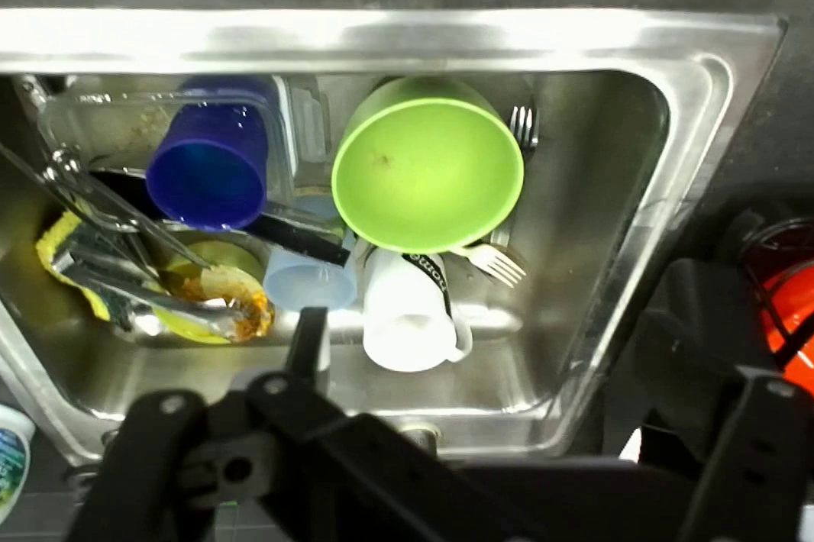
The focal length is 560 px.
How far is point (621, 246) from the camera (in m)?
0.412
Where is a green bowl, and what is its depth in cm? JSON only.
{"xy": [428, 175], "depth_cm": 47.8}
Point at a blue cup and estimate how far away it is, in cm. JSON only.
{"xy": [214, 161], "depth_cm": 41.9}
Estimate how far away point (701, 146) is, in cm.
35.2
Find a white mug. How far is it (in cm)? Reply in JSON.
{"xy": [409, 320], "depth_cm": 52.6}
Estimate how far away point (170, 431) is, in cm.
9.7
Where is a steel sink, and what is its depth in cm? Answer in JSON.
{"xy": [423, 43], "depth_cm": 30.2}
